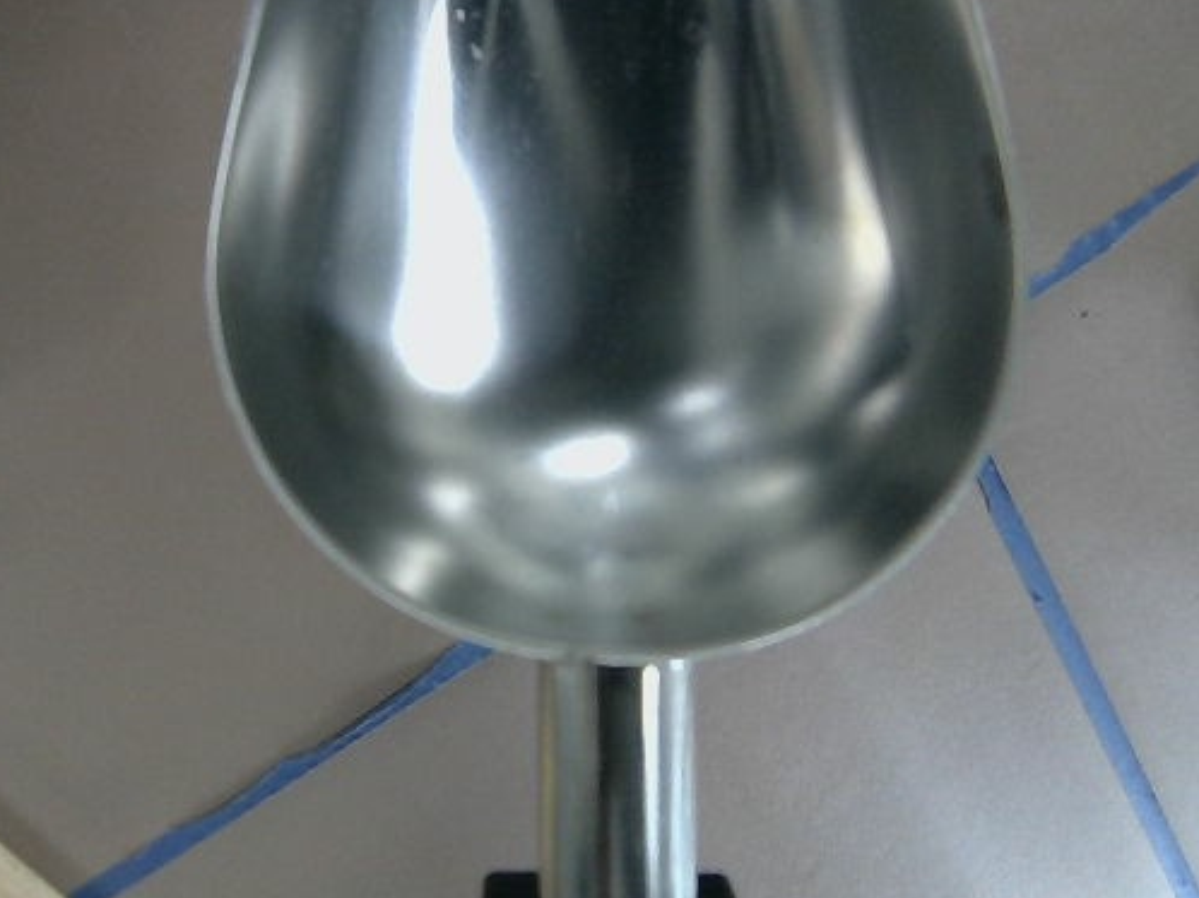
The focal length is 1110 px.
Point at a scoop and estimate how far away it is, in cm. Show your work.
Pixel: (615, 292)
Endpoints: (217, 339), (1005, 339)
Apparent size = 1005 - 217 = 788 px
Real size ≈ 10.6 cm
Depth = focal length * real size / apparent size = 1110 * 10.6 / 788 = 14.9 cm
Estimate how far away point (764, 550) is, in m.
0.14
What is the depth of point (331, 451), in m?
0.14
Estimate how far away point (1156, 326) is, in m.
0.40
